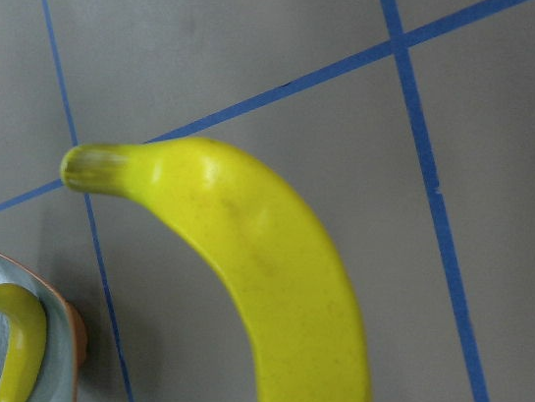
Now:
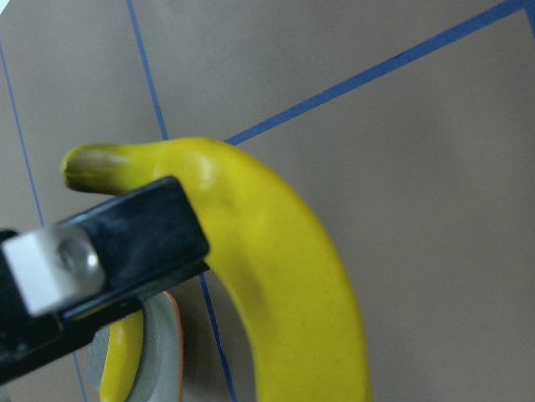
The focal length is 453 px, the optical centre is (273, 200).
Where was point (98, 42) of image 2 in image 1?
[13, 34]
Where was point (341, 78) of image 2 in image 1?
[235, 100]
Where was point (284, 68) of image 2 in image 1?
[185, 83]
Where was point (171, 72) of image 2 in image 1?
[81, 74]
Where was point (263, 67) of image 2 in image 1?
[167, 80]
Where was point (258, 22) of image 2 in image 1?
[163, 34]
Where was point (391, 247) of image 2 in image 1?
hidden
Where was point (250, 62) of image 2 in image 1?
[155, 74]
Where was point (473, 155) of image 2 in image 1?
[346, 188]
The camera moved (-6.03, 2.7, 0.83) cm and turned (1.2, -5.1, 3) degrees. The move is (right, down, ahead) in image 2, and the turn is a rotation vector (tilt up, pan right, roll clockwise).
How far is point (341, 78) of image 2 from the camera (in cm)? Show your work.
Match in image 1: (235, 100)
Lens distortion: small
With the camera's turn undone = (235, 100) rotated by (-1.2, 5.1, -3) degrees = (271, 111)
Disparity in x = 271 - 341 = -70 px
Pixels from centre = 271 - 273 = -2 px
Depth = (focal length × move right - pixels from centre × move ahead) / disparity = (453 × (-6.03) - (-2) × 0.83) / (-70) = (-2731.59 - (-1.66)) / (-70) = -2729.93 / (-70) = 39.0 cm
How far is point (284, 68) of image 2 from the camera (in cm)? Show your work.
Match in image 1: (185, 83)
Lens distortion: small
With the camera's turn undone = (185, 83) rotated by (-1.2, 5.1, -3) degrees = (221, 98)
Disparity in x = 221 - 284 = -63 px
Pixels from centre = 221 - 273 = -52 px
Depth = (focal length × move right - pixels from centre × move ahead) / disparity = (453 × (-6.03) - (-52) × 0.83) / (-63) = (-2731.59 - (-43.16)) / (-63) = -2688.43 / (-63) = 42.7 cm
